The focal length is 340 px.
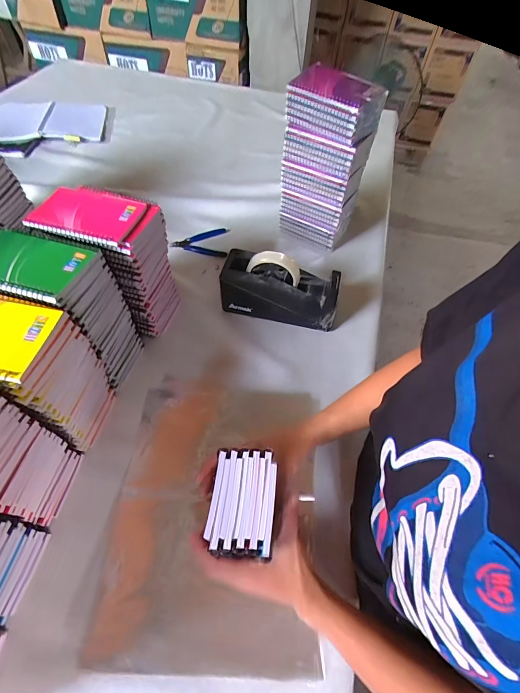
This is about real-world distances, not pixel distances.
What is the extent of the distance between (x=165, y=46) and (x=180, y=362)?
5.428 ft

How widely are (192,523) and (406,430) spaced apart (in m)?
0.300

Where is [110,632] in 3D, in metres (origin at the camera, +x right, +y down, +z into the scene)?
(-0.163, 0.313, 0.368)

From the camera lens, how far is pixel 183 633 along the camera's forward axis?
0.368m

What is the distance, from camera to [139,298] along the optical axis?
0.498 metres

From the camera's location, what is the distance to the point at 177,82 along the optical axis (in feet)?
3.537

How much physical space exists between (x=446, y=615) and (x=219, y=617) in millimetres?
276

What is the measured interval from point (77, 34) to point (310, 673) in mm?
2239

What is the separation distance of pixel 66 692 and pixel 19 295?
16.04 inches

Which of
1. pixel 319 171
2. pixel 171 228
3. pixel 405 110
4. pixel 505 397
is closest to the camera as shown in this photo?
pixel 505 397

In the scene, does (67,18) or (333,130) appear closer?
(333,130)

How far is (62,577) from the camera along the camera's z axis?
15.60 inches

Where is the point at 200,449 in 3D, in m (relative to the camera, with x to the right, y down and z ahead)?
(-0.084, 0.147, 0.476)

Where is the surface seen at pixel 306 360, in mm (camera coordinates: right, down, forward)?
(80, 24, 572)

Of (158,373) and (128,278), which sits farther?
(158,373)

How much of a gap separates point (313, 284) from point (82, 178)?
0.705 meters

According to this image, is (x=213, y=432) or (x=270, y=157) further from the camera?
(x=270, y=157)

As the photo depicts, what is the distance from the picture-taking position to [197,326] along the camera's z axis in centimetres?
60.0

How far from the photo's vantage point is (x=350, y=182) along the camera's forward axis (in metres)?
0.584

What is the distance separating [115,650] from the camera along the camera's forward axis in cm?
35.8

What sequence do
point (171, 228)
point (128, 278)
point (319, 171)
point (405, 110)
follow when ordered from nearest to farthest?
point (128, 278), point (319, 171), point (171, 228), point (405, 110)

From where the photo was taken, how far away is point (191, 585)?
1.289 feet

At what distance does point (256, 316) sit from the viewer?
23.70 inches
